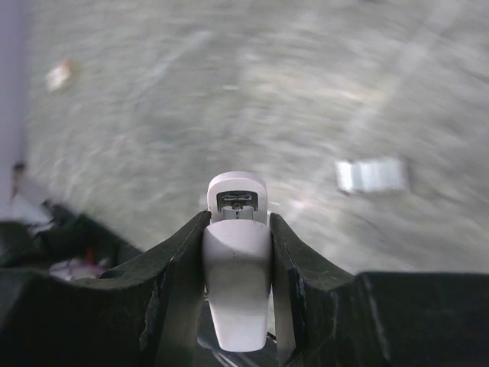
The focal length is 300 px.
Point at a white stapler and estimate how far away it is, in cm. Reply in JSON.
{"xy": [238, 290], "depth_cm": 12.4}
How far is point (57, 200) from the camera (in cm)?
58.2
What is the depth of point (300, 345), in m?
0.067
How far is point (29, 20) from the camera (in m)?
0.573
